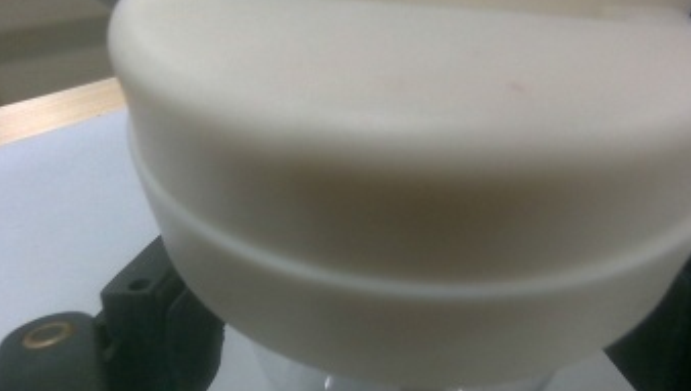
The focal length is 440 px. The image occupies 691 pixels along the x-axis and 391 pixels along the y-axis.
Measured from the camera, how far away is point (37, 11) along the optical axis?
1.162 m

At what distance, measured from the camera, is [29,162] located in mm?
218

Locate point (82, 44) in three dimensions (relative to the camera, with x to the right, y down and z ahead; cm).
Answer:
(-74.7, -43.1, 127.4)

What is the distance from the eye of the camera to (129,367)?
0.221 ft

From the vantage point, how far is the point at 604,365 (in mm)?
140

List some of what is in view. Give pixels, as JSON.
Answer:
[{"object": "cream lid", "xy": [438, 158]}]

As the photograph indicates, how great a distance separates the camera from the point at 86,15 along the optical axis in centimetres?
125.0

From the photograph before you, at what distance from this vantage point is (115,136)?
241 mm

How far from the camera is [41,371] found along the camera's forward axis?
55 mm

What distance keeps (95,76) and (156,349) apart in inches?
59.36

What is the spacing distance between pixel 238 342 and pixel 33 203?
12.1cm

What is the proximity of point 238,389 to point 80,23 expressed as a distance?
142.5 centimetres

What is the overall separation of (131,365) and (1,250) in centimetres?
14.3

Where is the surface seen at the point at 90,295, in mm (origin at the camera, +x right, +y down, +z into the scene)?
(-88, 35, 155)

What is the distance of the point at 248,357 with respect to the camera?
139 mm
